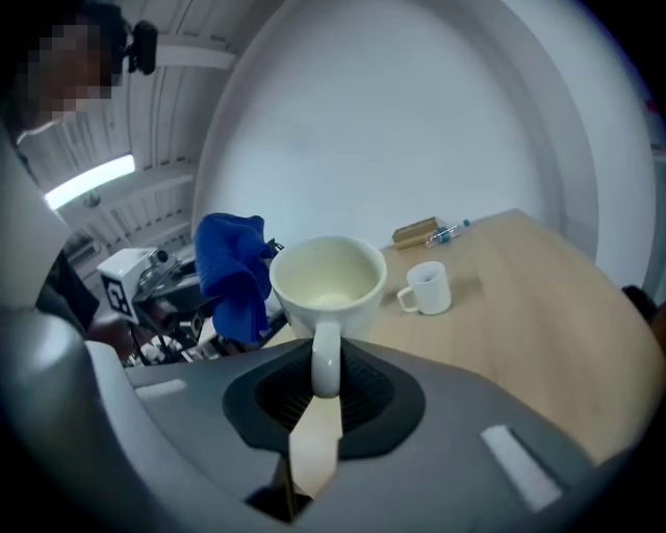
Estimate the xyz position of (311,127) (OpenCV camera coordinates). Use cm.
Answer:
(-12.9, -81.8, 77.8)

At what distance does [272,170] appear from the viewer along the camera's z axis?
109.4cm

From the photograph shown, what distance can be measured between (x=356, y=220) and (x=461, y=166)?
0.630m

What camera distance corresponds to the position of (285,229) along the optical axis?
1.332 metres

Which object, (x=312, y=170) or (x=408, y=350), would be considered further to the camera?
(x=312, y=170)

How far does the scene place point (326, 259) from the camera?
0.482 feet

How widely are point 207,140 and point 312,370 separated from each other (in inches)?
95.88

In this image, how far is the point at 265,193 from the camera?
124.8cm

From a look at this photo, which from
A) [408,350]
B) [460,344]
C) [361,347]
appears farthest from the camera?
[408,350]

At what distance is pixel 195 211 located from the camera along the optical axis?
251.4cm

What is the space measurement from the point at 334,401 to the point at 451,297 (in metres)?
0.352

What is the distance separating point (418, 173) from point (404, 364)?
838 mm

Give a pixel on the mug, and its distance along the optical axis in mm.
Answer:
[327, 282], 150 mm

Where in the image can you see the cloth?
[234, 273]

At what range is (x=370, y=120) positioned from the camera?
2.022ft

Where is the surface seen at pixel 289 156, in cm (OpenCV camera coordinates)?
(-30.1, -73.7, 95.6)

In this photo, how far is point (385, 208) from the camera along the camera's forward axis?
820 mm

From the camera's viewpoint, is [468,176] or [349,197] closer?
[468,176]

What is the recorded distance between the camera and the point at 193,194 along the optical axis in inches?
85.85
